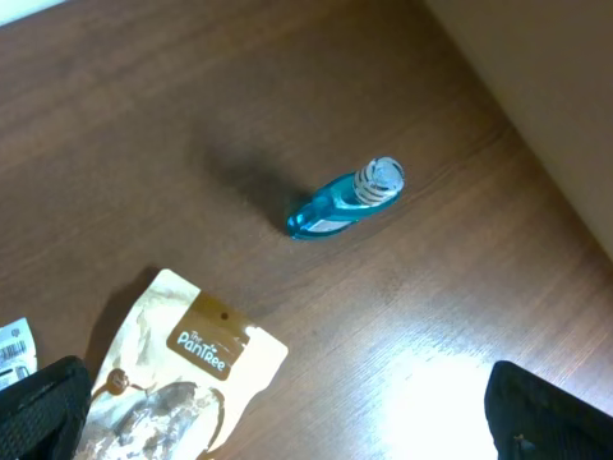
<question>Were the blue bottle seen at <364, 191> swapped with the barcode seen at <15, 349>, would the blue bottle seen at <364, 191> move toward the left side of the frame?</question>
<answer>Yes.</answer>
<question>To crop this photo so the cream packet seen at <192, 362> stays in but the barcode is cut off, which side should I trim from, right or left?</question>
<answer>Left.</answer>
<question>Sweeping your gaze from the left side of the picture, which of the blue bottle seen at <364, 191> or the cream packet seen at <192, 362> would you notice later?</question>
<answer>The blue bottle.</answer>
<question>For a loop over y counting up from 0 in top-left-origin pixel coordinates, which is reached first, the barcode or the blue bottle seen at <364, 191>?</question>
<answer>The blue bottle.</answer>
